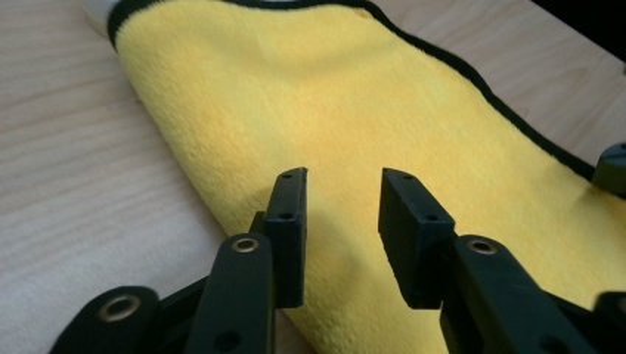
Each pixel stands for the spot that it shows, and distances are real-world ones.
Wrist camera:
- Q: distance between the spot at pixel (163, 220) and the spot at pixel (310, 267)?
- 6.3 cm.
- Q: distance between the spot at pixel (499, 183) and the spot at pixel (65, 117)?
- 22.3 cm.
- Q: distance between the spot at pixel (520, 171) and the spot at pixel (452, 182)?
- 5.7 cm.
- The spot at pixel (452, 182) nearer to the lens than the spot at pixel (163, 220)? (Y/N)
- N.
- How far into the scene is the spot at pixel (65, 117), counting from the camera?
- 13.5 cm.
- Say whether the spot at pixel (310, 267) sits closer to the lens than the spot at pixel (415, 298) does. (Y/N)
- N.
